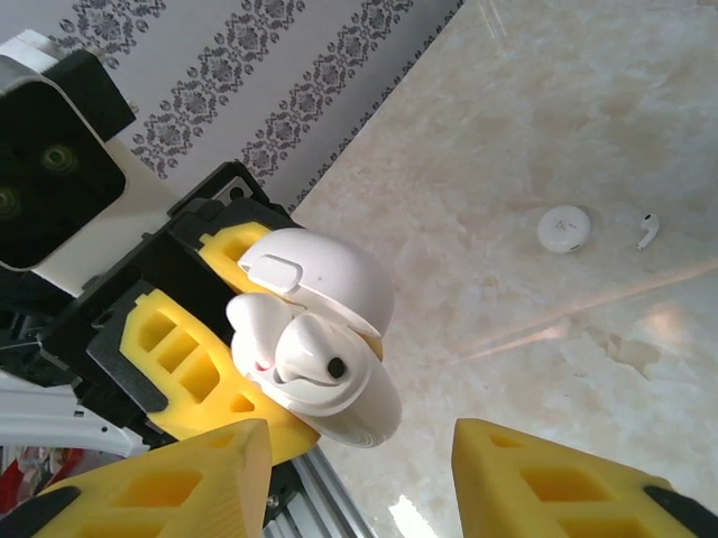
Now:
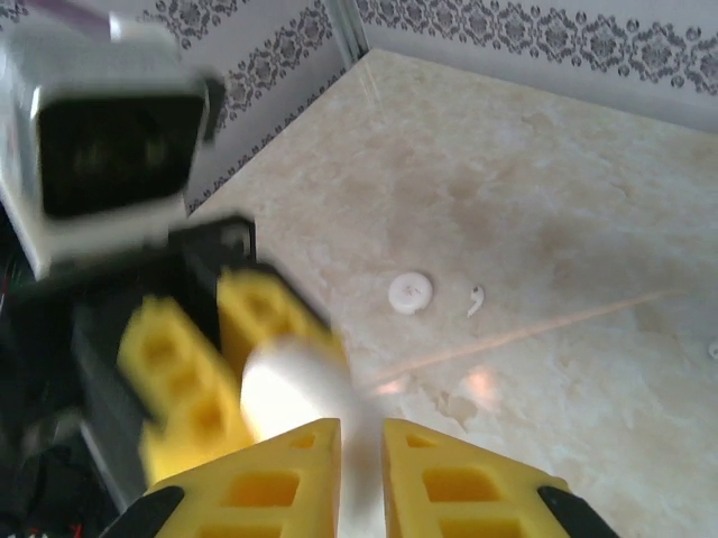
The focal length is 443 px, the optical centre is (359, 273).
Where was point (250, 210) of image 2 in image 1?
[378, 165]
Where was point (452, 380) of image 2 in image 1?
[624, 322]
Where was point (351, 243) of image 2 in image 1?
[489, 184]
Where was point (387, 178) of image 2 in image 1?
[524, 108]
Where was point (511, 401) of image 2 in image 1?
[706, 344]
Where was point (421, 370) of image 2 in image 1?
[583, 313]
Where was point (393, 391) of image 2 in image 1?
[551, 337]
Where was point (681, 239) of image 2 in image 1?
out of view
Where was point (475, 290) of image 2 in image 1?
[646, 219]
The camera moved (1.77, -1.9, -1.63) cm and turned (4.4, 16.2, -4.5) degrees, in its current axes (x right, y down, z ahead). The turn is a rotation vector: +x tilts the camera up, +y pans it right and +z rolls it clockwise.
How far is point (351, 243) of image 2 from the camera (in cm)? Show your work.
In image 1: (489, 184)
Lens distortion: small
Without the rotation = (489, 184) rotated by (-4.4, -16.2, 4.5) degrees = (364, 227)
Shift in y = 227 - 243 = -16 px
Pixels from centre = 227 - 273 = -46 px
Depth = (focal length · move down - pixels from centre · move ahead) / shift = (443 · (-1.9) - (-46) · (-1.63)) / (-16) = (-841.7 - 74.98) / (-16) = -916.68 / (-16) = 57.3 cm
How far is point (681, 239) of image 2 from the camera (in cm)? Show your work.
In image 1: out of view, so can't triangulate
Depth by eye ≈ 44.0 cm
